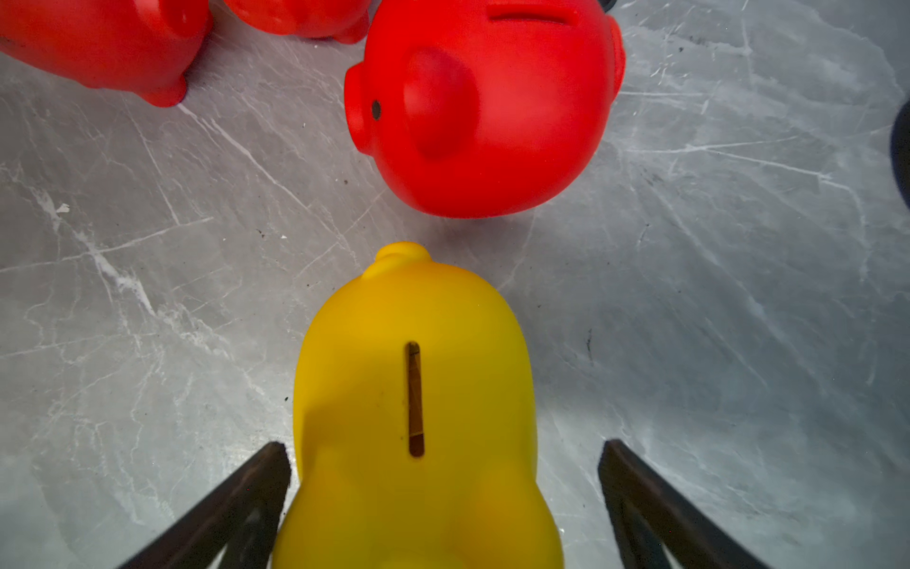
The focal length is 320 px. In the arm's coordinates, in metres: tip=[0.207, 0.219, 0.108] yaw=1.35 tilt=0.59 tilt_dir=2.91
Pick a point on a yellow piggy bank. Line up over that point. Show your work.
Yellow piggy bank: at (413, 375)
Spot straight below the gripper: (447, 460)
Error right in the picture ≈ -0.011 m
Error up in the picture ≈ 0.022 m
Picture right, in the arm's axes = (cos(yaw), sin(yaw)) = (cos(1.35), sin(1.35)) = (0.219, 0.976)
Picture up, in the arm's axes = (-sin(yaw), cos(yaw)) = (-0.976, 0.219)
Move = error right × picture right + error up × picture up = -0.011 × (0.219, 0.976) + 0.022 × (-0.976, 0.219) = (-0.024, -0.006) m
Target = tip + move = (0.207, 0.219) + (-0.024, -0.006) = (0.183, 0.213) m
Length of the move = √((-0.024)² + (-0.006)²) = 0.025 m
Lined up before the move (within 0.02 m)? 0.025 ≥ 0.02, so no
